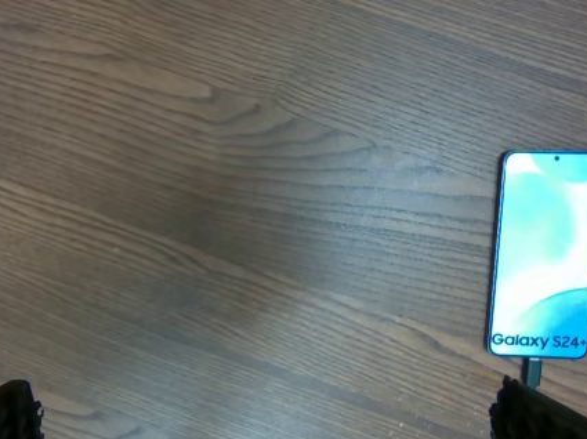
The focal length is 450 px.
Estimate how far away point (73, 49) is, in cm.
34.8
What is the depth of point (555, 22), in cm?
32.4
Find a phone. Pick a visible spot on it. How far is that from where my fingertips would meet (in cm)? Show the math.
Where the fingertips would meet: at (249, 408), depth ≈ 9.5 cm
Phone: at (554, 181), depth ≈ 32.8 cm
Forward = object depth - fingertip depth = 32.8 - 9.5 = 23.3 cm
Right of the fingertips ≈ 22.3 cm
Down from the fingertips ≈ -8.4 cm
Straight-line distance = √(forward² + right² + down²) = √(23.3² + 22.3² + (-8.4)²) = 33.3 cm
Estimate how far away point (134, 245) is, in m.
0.363
